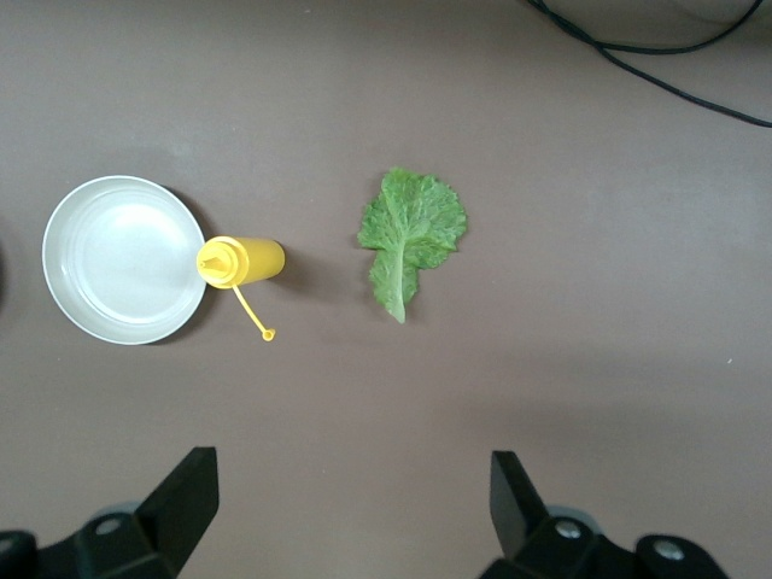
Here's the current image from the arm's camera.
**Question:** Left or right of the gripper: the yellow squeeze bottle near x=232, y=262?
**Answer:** Left.

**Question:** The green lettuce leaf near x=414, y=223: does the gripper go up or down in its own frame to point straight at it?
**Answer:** Up.

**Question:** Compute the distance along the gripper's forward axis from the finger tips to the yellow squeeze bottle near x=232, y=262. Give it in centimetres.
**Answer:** 25.9 cm.

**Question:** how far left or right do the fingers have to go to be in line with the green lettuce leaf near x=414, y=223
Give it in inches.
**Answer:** 1.7 in to the right.

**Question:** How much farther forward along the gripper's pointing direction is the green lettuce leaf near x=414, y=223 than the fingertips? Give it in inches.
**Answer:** 15.1 in.

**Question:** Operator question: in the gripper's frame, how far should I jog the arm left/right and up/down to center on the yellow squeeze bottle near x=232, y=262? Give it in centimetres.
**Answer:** 12.6 cm to the left, then 5.6 cm up.

